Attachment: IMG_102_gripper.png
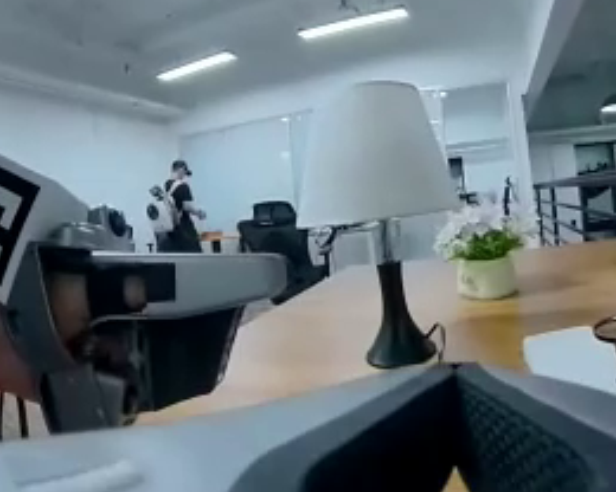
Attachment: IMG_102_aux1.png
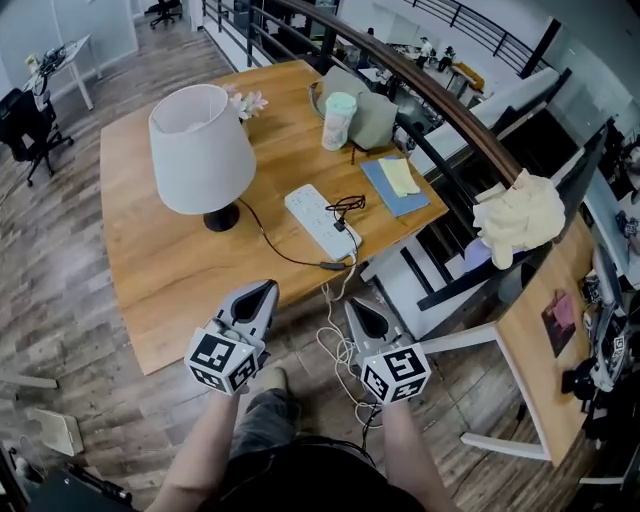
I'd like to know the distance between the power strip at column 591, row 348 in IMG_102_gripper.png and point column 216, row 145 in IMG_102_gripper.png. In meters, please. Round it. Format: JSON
{"answer_m": 5.8}

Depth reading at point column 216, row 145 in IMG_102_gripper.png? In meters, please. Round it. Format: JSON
{"answer_m": 5.6}

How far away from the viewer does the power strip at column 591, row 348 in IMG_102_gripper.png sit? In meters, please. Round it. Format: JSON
{"answer_m": 0.3}

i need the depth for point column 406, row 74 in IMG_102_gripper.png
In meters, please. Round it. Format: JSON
{"answer_m": 4.1}

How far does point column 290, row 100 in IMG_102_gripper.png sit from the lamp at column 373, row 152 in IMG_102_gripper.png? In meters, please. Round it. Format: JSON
{"answer_m": 4.9}

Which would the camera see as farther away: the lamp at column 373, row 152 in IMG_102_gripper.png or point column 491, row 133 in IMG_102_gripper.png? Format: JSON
{"answer": "point column 491, row 133 in IMG_102_gripper.png"}

